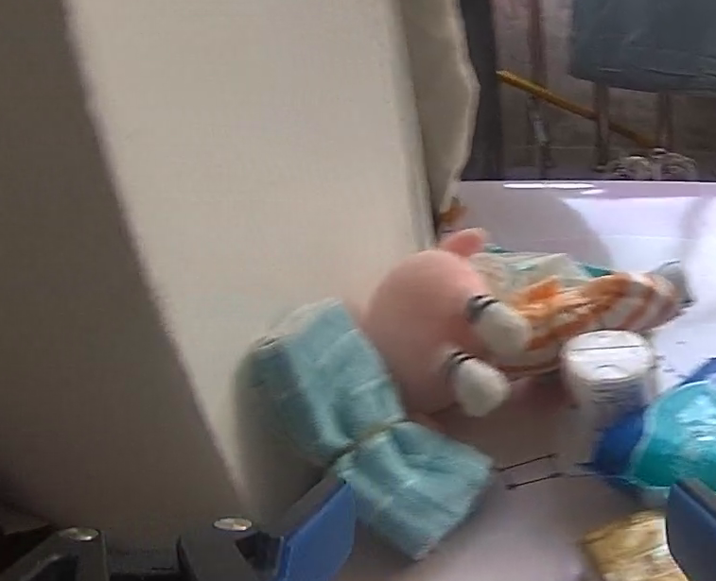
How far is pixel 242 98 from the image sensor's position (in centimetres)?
31.8

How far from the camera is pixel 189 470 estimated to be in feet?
1.108

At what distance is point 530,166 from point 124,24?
1394 mm

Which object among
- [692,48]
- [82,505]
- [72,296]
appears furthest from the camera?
[692,48]

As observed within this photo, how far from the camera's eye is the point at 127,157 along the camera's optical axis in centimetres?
25.2

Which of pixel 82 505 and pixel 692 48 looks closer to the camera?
pixel 82 505

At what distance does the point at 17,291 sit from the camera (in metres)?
0.310

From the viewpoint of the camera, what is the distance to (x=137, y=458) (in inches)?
13.83

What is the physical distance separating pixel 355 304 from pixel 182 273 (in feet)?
0.576

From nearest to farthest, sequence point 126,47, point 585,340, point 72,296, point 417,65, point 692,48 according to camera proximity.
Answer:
1. point 126,47
2. point 72,296
3. point 585,340
4. point 417,65
5. point 692,48

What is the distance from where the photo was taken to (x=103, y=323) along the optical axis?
29.6 centimetres

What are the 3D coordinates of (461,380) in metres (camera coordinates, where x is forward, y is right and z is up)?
(0.357, 0.052, -0.046)

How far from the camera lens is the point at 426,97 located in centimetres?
56.0

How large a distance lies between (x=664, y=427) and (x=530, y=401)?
0.348 ft

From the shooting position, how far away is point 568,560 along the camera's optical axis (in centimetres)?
31.0

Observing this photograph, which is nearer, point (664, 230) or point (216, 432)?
point (216, 432)

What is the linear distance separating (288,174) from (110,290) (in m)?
0.122

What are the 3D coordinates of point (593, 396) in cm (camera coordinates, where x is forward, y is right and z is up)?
(33.6, 11.7, -5.3)

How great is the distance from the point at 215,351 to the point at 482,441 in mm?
169

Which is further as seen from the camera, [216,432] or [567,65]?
[567,65]

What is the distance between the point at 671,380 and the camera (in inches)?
15.67

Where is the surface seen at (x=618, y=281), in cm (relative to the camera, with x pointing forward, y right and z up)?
(37.9, 14.6, 0.6)

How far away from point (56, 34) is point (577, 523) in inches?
12.48
